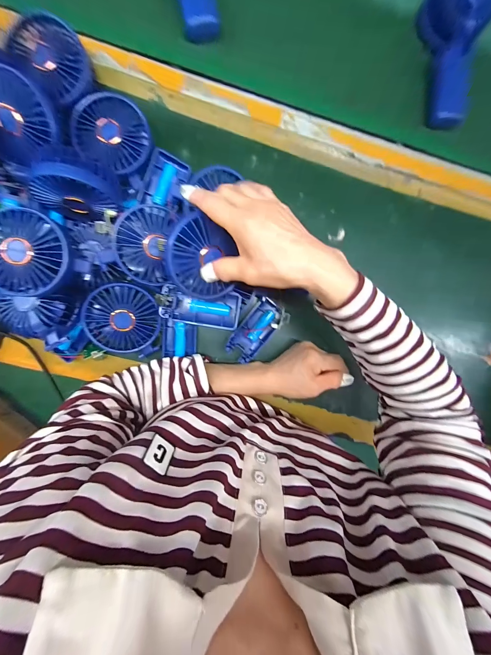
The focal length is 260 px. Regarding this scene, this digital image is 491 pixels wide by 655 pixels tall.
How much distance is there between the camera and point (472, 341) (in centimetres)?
40.4

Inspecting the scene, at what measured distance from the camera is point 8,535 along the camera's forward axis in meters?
0.140

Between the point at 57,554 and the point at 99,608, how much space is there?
0.035 metres

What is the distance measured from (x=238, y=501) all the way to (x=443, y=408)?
0.668 feet

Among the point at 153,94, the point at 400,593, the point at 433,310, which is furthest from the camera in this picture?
the point at 433,310

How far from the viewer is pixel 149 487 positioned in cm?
17.9

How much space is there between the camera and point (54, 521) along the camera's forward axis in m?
0.140

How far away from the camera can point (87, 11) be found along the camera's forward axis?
1.298 ft

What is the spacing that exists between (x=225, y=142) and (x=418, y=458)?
1.402 ft

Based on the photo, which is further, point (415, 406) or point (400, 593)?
point (415, 406)

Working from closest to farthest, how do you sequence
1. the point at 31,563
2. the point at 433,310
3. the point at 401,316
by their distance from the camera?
the point at 31,563
the point at 401,316
the point at 433,310

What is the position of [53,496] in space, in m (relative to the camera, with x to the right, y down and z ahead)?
(-0.121, 0.106, 0.162)

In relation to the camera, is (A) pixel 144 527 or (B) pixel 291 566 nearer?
(A) pixel 144 527

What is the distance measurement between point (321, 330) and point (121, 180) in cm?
32.9

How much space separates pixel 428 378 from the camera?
24.3 centimetres

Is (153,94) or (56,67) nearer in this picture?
(56,67)

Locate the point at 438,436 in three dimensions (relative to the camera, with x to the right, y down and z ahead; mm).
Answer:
(177, 100, 236)

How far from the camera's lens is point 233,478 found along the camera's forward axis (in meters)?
0.209

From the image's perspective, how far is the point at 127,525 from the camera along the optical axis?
0.508 ft

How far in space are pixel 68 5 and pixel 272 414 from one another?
664 millimetres

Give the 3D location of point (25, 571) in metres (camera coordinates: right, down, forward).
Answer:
(-0.104, 0.116, 0.122)

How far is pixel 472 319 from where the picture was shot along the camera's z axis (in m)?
0.398

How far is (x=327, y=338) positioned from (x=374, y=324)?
0.513 ft
